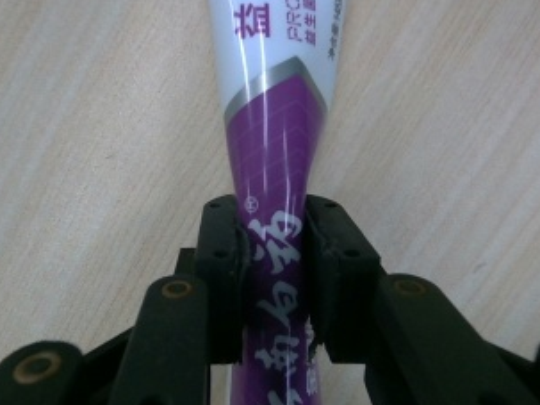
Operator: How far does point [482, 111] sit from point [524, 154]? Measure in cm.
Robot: 1.9 cm
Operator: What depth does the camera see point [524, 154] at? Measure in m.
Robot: 0.123 m
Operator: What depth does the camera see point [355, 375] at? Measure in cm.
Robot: 11.8 cm
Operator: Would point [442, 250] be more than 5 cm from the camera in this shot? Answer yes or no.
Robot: yes
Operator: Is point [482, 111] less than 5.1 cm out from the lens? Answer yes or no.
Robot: no
